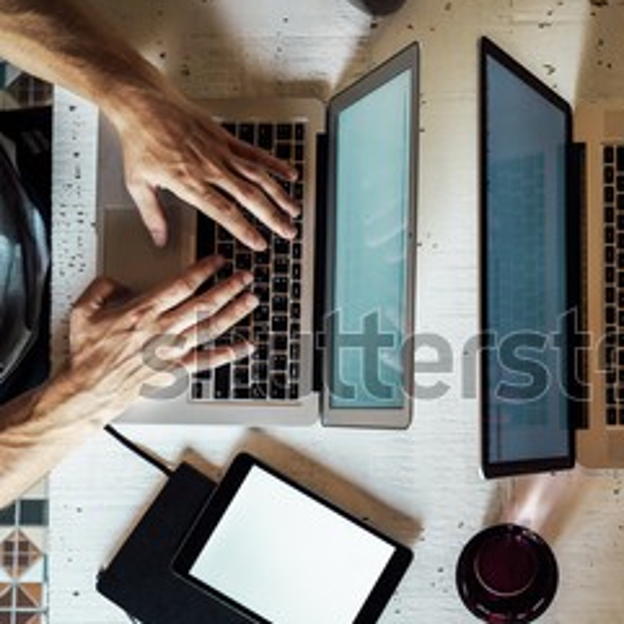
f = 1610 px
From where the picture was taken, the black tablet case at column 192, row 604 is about 1.55 m away.
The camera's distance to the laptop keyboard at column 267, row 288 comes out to 1.54 m.
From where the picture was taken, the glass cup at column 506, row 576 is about 1.52 m away.
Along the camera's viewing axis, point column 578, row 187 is 1.55 m out.
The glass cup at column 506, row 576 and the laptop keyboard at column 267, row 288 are 0.36 m apart.
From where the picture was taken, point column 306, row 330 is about 1.53 m away.
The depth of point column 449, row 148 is 1.58 m.
